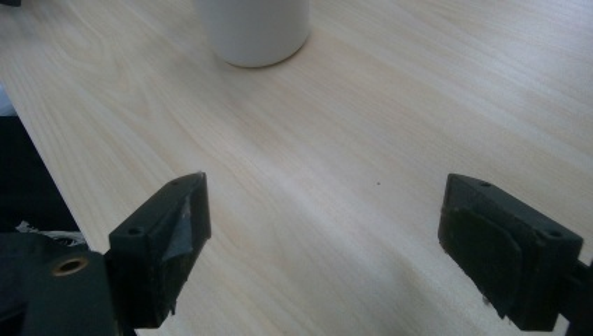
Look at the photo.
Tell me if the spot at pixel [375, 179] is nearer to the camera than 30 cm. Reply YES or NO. YES
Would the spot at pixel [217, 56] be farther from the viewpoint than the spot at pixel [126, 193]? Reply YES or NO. YES
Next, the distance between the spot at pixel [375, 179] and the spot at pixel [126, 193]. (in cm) ~13.1 cm
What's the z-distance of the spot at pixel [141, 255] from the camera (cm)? ~6.3 cm
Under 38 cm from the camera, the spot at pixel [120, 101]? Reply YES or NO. YES
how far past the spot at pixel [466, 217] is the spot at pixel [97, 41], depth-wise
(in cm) ~15.6 cm
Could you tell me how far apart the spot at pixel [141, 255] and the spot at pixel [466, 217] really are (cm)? ~8.2 cm
